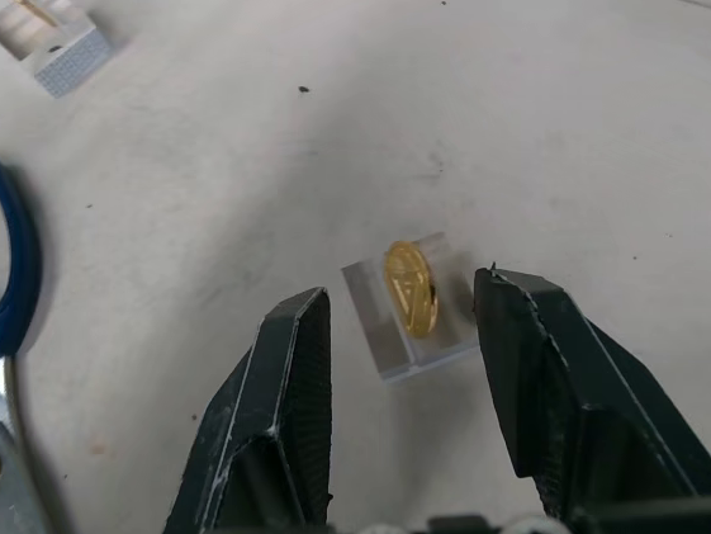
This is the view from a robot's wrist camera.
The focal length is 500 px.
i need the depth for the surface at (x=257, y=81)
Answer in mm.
179 millimetres
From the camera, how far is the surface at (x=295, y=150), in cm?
16.7 centimetres
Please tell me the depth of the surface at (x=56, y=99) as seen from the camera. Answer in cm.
18.5 centimetres
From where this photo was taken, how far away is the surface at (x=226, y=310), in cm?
14.6 centimetres
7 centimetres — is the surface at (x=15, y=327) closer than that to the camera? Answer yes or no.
no
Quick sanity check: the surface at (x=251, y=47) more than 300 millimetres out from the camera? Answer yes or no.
no
